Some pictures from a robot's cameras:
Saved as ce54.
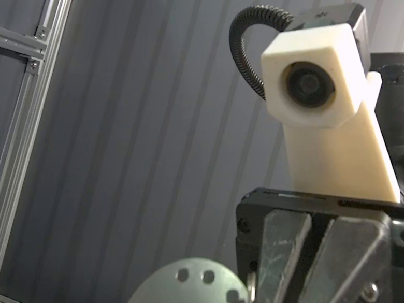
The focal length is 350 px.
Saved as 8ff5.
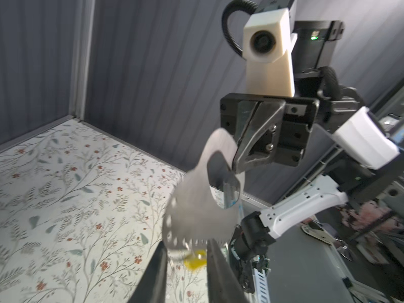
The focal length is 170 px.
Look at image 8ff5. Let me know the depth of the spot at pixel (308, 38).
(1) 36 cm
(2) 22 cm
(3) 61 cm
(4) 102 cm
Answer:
2
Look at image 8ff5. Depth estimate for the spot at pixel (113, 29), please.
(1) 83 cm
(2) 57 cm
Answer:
2
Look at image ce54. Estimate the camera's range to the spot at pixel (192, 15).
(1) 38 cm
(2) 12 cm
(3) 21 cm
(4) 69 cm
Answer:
4
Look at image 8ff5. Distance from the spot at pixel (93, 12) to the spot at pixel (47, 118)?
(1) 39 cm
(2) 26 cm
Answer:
1
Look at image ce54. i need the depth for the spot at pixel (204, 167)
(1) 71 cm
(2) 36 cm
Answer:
1
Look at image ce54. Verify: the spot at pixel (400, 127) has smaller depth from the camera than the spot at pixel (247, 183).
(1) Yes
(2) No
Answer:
1
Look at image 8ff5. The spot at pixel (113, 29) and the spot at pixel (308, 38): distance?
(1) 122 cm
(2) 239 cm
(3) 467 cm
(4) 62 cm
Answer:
4
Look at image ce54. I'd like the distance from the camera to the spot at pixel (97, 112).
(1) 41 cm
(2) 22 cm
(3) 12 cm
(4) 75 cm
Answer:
4
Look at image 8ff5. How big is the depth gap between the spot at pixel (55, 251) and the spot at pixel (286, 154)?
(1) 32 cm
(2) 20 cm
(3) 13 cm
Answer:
3
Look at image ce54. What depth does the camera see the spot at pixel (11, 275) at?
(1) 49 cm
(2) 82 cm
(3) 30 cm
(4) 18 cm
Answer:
2
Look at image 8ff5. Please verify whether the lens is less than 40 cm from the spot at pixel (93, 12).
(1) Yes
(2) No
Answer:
2
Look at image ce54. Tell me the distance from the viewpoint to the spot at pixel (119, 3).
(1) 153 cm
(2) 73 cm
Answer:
2
